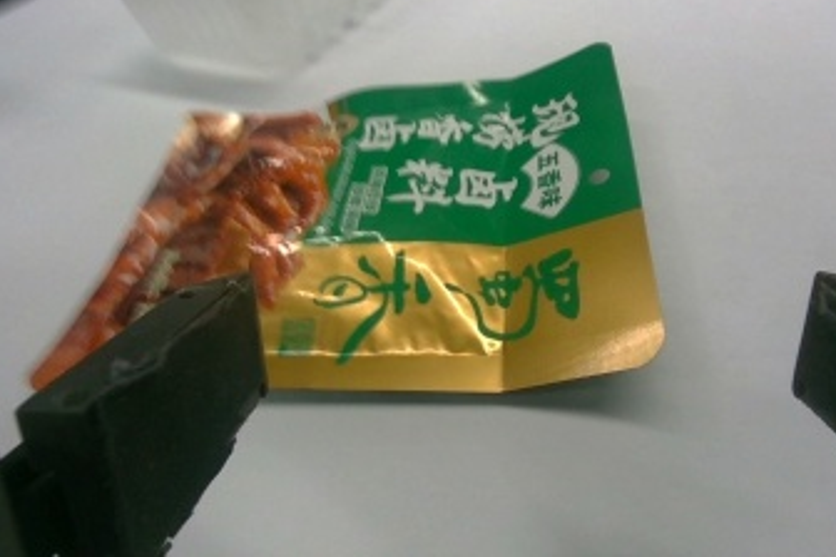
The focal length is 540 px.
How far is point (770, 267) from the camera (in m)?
0.20
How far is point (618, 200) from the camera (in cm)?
19.9
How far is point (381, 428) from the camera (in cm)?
18.1
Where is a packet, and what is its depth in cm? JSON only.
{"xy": [426, 215], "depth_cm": 22.1}
